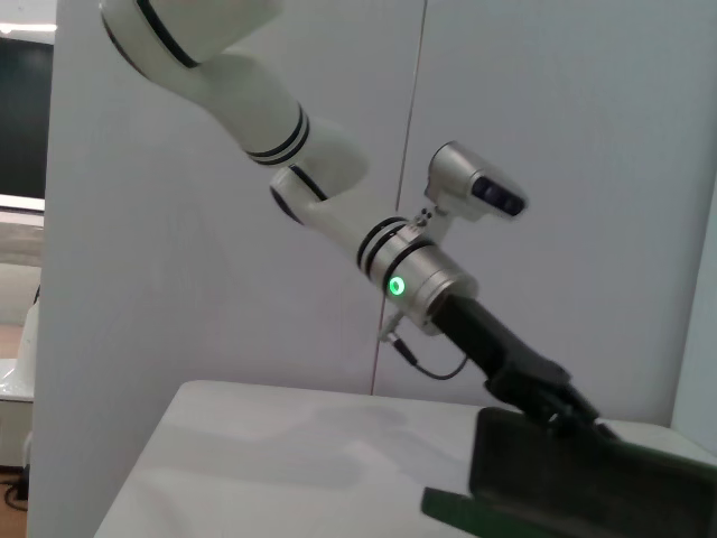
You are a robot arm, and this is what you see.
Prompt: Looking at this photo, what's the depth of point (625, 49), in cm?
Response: 80.1 centimetres

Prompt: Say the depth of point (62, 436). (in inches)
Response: 31.3 inches

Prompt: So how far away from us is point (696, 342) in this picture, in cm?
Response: 85.0 centimetres

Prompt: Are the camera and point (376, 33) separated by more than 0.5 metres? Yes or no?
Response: Yes

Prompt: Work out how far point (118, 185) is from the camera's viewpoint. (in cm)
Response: 75.7 centimetres

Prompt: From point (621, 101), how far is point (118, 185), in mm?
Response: 590 millimetres

